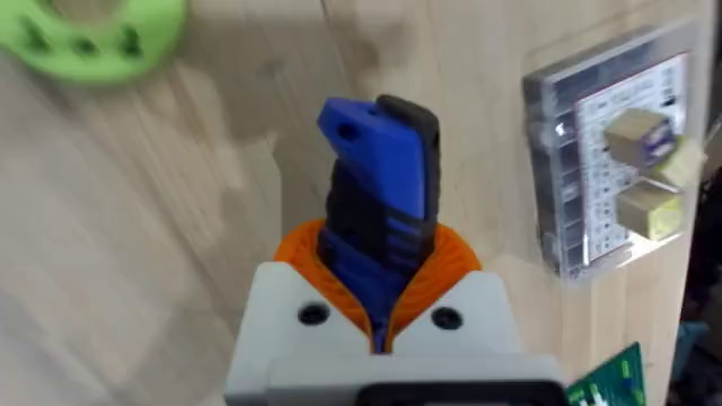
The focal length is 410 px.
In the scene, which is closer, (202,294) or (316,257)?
(316,257)

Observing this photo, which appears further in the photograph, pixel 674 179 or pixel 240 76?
pixel 674 179

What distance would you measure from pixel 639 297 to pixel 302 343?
1.526ft

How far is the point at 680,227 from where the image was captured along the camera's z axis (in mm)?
421

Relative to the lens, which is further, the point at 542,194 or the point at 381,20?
the point at 542,194

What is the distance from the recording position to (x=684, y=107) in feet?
1.020

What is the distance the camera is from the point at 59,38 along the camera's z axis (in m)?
0.187

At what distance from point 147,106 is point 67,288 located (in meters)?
0.122

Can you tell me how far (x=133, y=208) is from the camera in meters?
0.242

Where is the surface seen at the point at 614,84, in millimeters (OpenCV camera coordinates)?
(169, -77, 281)

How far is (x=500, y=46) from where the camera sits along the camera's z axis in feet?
0.926

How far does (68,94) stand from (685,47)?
1.285 ft

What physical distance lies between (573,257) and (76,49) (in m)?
0.358

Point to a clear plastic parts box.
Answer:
(593, 169)

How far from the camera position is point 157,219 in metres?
0.249

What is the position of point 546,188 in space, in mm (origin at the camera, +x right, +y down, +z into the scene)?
(140, -6, 320)

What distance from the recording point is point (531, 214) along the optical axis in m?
0.349

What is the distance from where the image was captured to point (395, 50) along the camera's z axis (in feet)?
0.852
